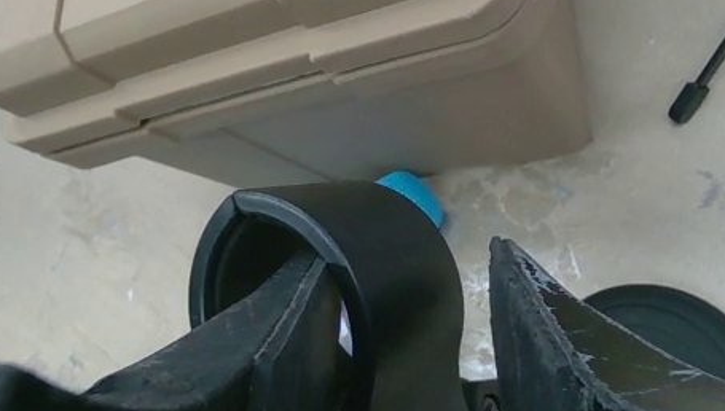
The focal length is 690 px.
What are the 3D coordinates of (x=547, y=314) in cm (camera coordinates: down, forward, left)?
(1.5, 9.6, -2.6)

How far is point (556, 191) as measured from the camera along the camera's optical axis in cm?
36.5

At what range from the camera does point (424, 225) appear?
14.8 centimetres

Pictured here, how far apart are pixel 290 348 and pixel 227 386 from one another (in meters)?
0.021

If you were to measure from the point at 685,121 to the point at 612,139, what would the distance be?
38mm

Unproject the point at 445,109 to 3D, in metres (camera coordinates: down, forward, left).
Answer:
(-0.042, 0.297, -0.036)

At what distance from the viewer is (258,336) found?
0.090 meters

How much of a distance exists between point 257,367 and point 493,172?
0.320 metres

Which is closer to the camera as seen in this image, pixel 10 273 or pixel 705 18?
pixel 705 18

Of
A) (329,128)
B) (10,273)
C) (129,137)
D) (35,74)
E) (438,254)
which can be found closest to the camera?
(438,254)

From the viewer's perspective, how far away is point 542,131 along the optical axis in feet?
1.067

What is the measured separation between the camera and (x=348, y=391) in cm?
12.5

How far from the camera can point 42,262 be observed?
1.868 feet

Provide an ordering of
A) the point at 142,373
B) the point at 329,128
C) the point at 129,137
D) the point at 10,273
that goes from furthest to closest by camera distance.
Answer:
1. the point at 10,273
2. the point at 329,128
3. the point at 129,137
4. the point at 142,373

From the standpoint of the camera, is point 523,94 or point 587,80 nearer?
point 523,94

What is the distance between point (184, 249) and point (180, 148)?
7.24 inches

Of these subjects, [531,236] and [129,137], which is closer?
[129,137]

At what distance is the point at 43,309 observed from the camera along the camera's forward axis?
55.3 centimetres

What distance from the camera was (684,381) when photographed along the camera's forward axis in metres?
0.070

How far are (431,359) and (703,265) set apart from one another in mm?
233

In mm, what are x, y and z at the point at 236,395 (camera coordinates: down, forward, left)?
(19, 72, 12)

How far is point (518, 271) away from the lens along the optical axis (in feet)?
0.374
